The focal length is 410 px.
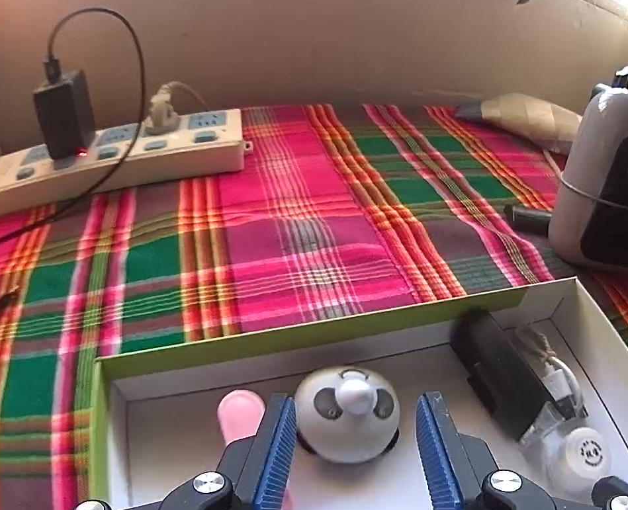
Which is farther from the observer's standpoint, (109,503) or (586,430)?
(586,430)

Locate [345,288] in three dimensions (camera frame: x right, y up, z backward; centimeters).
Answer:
(1.7, -1.9, -22.8)

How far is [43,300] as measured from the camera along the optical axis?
214 millimetres

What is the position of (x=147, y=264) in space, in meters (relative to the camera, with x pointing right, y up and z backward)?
(-0.103, -0.004, -0.239)

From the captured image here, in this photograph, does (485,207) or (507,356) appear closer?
(507,356)

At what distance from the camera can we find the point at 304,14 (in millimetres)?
399

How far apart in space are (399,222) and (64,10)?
1.415 feet

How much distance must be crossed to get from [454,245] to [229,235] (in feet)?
0.483

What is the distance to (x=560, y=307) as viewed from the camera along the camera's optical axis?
0.663ft

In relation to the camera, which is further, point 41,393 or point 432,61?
point 432,61

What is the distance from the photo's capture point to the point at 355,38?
422mm

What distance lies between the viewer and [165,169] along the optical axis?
304mm

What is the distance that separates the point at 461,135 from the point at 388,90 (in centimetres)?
11.3

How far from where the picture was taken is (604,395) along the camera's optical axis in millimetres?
168

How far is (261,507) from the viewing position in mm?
70

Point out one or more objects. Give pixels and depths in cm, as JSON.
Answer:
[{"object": "black charger", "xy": [63, 116], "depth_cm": 27.2}, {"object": "round panda-faced fan", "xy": [347, 413], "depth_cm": 14.8}, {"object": "small white jar", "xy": [580, 456], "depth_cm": 13.1}]

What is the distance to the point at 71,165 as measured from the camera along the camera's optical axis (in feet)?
0.947

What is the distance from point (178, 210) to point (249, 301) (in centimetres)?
10.3
